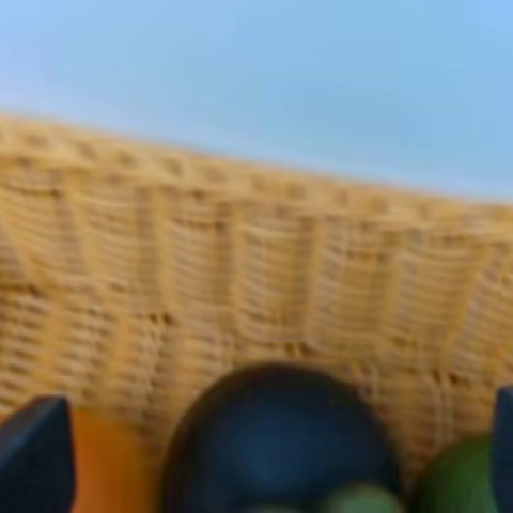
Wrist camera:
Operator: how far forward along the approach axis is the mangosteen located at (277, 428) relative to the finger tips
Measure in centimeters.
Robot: 3.9
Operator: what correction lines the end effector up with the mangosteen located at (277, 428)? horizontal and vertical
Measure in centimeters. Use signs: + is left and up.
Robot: +0.0, -3.0
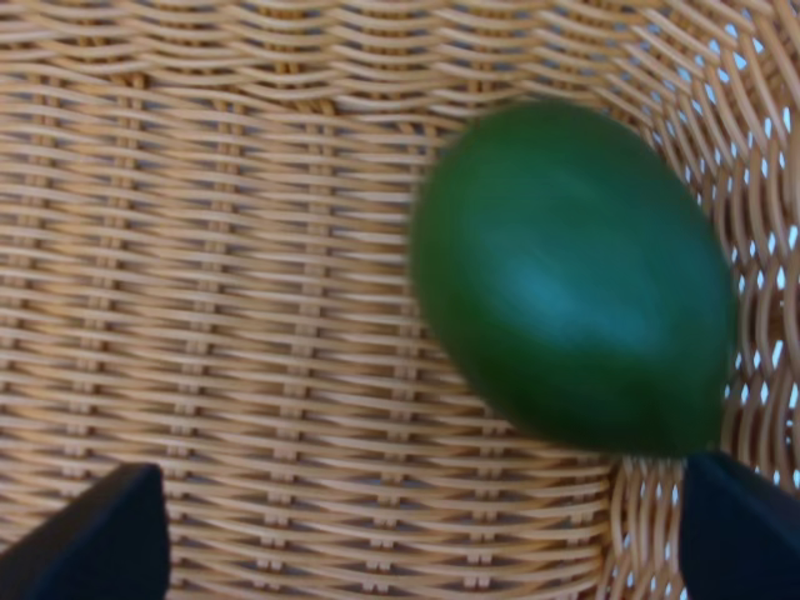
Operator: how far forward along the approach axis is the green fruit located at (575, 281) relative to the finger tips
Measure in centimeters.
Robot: 3.2
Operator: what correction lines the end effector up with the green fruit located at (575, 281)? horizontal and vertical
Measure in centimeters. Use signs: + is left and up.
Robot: -2.8, +2.5
